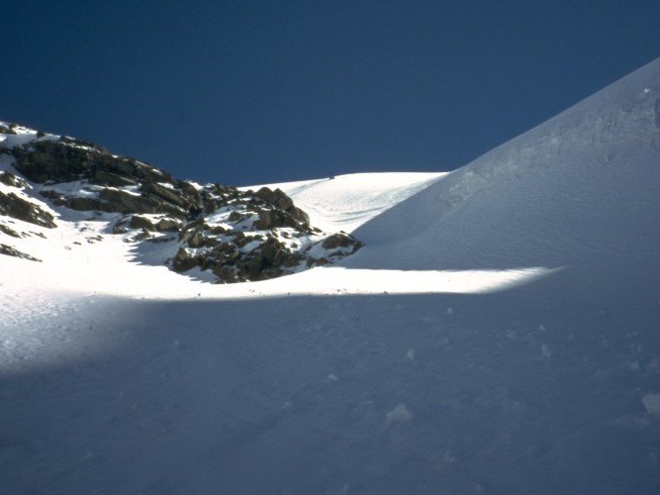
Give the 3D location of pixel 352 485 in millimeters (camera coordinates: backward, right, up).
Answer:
(-5485, 250, -2608)

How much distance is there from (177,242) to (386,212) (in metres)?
27.3

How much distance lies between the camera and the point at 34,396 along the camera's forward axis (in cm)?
853

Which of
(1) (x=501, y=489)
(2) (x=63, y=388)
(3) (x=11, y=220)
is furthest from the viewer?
(3) (x=11, y=220)

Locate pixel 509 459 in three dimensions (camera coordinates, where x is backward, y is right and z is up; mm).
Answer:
(-5669, 2061, -2410)

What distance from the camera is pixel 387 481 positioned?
5491 mm

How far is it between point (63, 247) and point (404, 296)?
4743 cm

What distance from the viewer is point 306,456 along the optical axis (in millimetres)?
6165

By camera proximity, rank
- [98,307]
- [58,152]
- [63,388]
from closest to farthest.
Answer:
[63,388], [98,307], [58,152]

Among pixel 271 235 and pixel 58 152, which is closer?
pixel 271 235

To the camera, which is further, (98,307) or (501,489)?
(98,307)

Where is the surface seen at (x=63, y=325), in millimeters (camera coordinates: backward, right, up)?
(-13110, -7324, -2070)

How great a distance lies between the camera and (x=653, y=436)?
5.81 meters

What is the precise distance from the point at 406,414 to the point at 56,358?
26.0ft

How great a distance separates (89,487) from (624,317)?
34.1 ft

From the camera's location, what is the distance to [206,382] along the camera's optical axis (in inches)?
356

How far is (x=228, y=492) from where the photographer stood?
5599 millimetres

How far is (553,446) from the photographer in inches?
230

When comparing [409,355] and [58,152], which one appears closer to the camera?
[409,355]

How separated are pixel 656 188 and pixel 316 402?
16941 mm

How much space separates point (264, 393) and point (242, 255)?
31548mm

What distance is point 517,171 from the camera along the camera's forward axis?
24.8 meters

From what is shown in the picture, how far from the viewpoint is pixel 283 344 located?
10950mm
